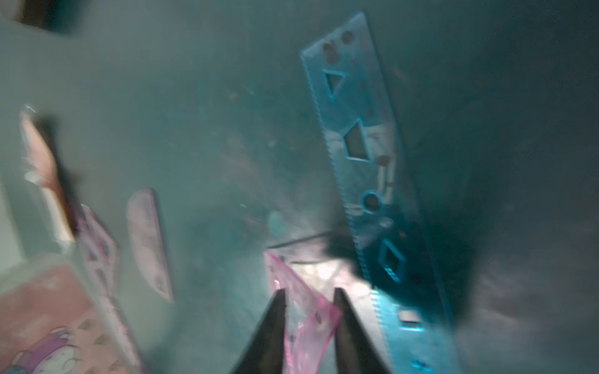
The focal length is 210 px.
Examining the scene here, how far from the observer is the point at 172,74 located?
151mm

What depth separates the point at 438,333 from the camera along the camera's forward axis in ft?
0.303

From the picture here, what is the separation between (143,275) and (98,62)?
0.203 meters

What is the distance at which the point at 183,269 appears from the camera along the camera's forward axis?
186mm

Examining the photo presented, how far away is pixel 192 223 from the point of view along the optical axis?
16.9 centimetres

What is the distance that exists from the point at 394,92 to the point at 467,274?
0.075 m

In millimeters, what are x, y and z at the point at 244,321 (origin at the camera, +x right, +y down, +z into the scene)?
(-43, 96, 157)

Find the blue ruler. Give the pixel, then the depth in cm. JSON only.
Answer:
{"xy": [359, 129], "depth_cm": 9.5}

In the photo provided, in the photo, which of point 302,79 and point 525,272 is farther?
point 302,79

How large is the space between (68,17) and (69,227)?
0.246m

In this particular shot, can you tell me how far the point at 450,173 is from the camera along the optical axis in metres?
0.081

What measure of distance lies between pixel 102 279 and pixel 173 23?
0.331 metres

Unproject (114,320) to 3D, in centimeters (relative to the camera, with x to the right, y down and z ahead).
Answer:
(-26.5, 18.0, 29.6)

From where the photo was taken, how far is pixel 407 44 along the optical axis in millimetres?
81

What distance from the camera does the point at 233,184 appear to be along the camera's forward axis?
0.139m

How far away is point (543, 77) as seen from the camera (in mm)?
66

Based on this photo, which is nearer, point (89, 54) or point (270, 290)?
point (270, 290)

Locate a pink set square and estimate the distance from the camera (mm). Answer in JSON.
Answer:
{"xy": [302, 327], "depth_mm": 128}

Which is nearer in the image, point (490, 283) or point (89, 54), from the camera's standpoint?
point (490, 283)
